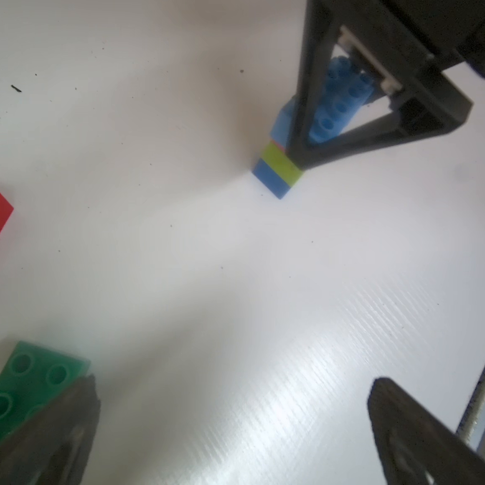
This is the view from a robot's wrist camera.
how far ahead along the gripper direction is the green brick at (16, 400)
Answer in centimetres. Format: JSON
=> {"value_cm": 1.5}
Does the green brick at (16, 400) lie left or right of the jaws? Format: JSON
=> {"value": "left"}
